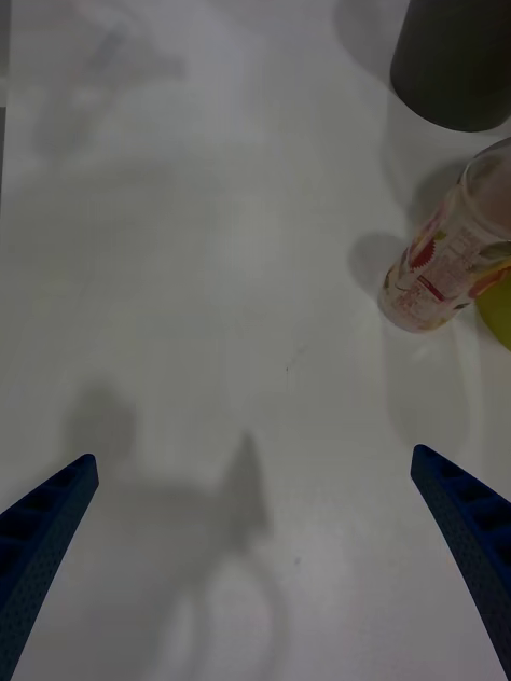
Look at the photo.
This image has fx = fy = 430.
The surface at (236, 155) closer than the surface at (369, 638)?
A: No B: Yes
A
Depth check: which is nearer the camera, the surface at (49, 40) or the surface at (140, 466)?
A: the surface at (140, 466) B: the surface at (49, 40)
A
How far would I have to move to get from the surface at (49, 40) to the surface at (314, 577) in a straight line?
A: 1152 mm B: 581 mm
B
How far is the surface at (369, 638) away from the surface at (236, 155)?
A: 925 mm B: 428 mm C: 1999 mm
B
